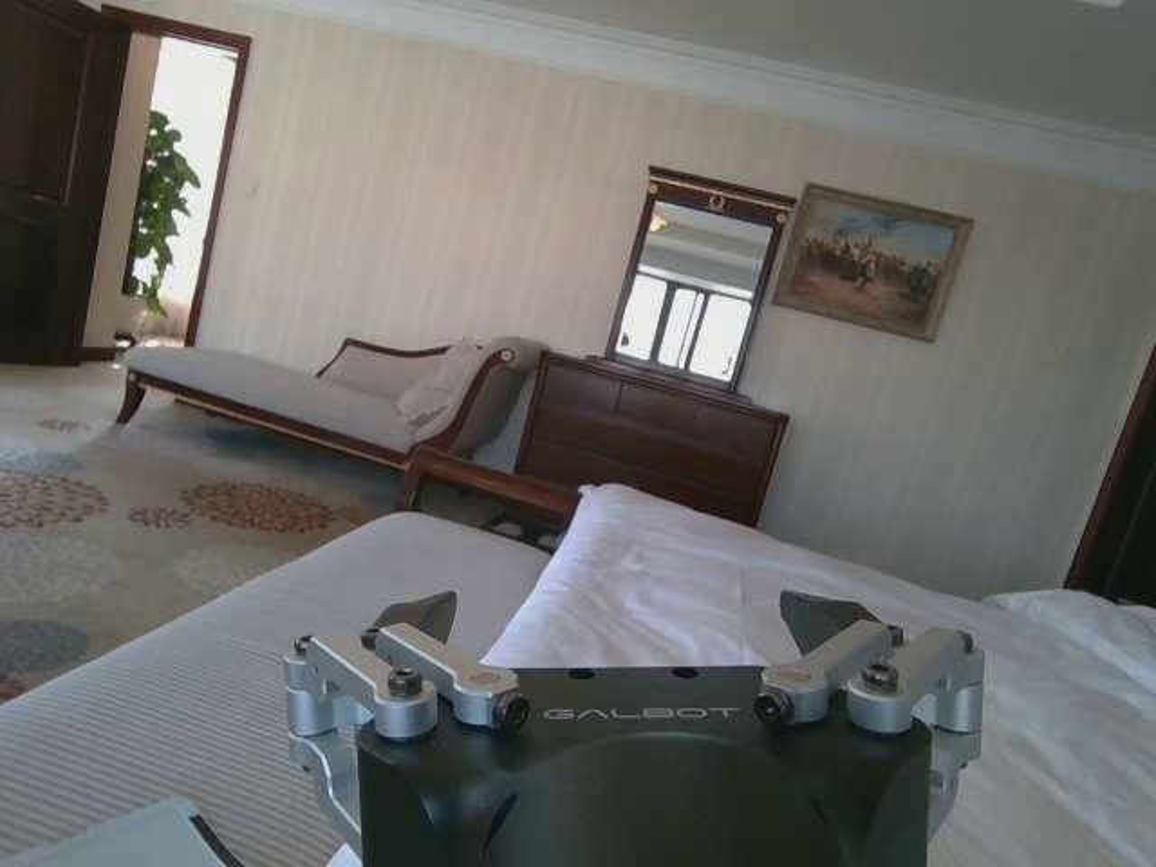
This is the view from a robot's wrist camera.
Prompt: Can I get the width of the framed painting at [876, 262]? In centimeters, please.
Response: Approx. 81.6 cm

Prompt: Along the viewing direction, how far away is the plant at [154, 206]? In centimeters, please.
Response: Approx. 471.8 cm

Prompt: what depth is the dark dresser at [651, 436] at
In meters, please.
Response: Approx. 3.272 m

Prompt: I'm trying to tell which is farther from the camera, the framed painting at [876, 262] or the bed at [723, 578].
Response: The framed painting

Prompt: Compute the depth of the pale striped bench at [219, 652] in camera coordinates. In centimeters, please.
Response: Approx. 96.3 cm

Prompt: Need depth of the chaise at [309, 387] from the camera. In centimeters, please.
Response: Approx. 351.4 cm

